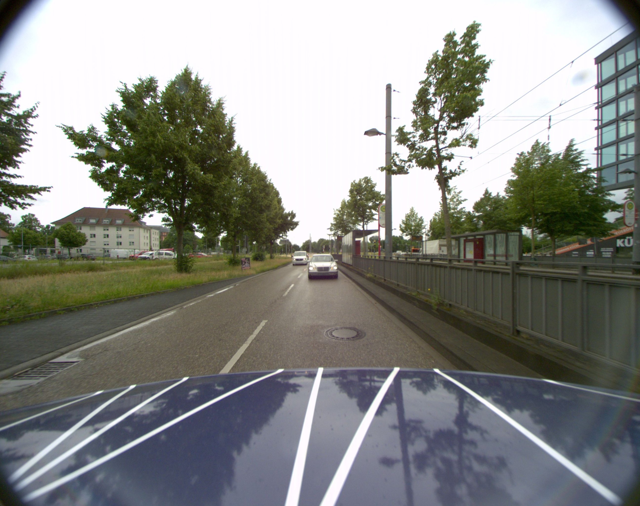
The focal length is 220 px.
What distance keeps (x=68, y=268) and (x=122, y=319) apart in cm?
1681

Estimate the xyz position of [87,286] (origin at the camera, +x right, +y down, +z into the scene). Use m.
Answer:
(-8.75, 1.15, 8.42)

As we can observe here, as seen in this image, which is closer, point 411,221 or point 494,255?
point 494,255

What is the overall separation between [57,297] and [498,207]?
43.8 meters

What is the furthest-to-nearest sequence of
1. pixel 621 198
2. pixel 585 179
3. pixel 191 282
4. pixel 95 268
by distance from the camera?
pixel 621 198
pixel 585 179
pixel 95 268
pixel 191 282

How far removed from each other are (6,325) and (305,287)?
837cm

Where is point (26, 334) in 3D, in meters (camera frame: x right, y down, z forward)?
(-6.29, 1.68, 4.79)

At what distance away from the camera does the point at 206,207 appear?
626 inches

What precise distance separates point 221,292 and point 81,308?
168 inches

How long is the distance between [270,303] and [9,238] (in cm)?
13028

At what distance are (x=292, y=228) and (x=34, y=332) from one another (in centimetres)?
3977

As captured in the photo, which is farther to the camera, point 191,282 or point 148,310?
point 191,282

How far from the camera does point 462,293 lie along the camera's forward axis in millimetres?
3818

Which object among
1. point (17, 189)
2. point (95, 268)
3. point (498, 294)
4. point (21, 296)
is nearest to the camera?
point (498, 294)

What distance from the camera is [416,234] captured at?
3411 centimetres

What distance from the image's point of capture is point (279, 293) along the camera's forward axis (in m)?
9.42

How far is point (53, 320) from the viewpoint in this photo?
562 centimetres

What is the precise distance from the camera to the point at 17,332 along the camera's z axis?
4.89 meters

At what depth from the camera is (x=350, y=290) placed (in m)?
9.46

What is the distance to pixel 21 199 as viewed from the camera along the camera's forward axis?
6267mm

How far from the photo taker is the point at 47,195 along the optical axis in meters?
7.32

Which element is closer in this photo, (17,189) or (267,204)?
(17,189)

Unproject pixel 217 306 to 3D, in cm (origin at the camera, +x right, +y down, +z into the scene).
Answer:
(-338, 167, 732)
